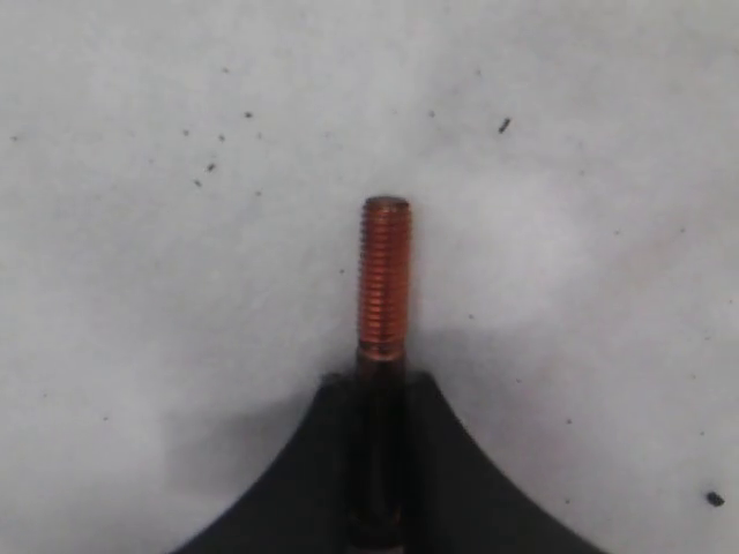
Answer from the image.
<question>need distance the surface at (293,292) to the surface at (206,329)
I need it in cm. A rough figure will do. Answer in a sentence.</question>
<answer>I get 2 cm.</answer>
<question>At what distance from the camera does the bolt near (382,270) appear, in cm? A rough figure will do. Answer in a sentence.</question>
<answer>Its depth is about 10 cm.</answer>
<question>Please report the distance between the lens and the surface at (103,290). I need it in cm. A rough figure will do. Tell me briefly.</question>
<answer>About 12 cm.</answer>
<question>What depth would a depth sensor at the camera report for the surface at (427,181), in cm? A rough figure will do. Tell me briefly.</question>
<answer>Depth: 11 cm.</answer>
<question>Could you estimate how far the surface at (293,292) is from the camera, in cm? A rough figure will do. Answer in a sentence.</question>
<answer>It's roughly 12 cm from the lens.</answer>
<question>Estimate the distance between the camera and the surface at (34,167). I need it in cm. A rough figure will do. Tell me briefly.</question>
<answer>Roughly 11 cm.</answer>
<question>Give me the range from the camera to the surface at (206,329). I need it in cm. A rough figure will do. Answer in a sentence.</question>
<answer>That's 12 cm.</answer>
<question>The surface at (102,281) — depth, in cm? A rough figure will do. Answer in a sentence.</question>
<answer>Its depth is about 12 cm.</answer>
